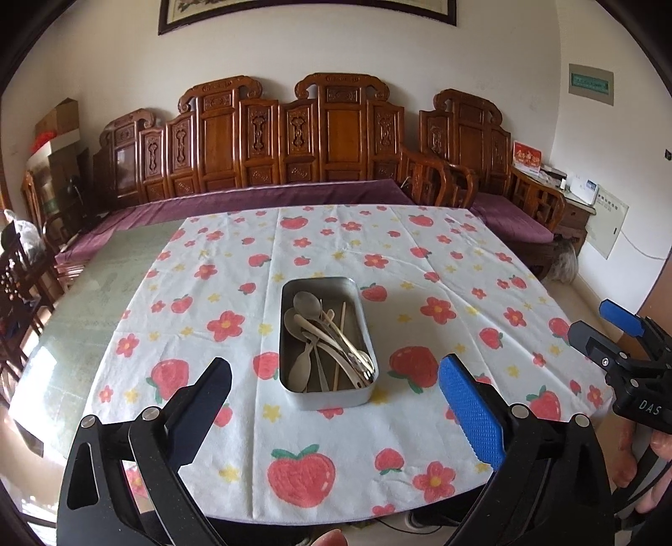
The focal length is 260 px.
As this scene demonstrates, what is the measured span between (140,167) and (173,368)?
5.077 ft

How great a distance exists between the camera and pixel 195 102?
1.047m

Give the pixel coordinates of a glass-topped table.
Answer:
(84, 318)

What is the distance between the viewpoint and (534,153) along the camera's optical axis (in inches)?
49.57

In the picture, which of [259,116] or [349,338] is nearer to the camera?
[349,338]

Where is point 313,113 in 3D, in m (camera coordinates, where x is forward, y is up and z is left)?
(1.182, 0.940, 0.122)

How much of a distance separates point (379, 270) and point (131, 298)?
0.575 m

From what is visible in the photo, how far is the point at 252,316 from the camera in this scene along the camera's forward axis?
43.9 cm

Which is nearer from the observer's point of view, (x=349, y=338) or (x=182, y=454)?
(x=182, y=454)

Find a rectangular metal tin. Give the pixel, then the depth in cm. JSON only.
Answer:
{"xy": [331, 398], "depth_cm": 29.0}

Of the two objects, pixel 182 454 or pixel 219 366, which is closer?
pixel 182 454

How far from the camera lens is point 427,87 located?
3.740 feet

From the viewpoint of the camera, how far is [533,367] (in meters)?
0.346

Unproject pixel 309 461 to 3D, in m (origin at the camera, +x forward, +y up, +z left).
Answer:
(0.258, -0.212, 0.031)

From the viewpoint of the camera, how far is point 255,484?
0.229 meters

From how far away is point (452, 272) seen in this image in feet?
1.805

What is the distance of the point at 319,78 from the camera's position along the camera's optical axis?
3.516 feet

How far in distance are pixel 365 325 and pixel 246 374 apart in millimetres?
189

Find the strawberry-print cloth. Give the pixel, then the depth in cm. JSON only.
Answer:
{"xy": [420, 269], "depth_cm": 55.7}

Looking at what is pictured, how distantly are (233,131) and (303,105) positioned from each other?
0.413 meters
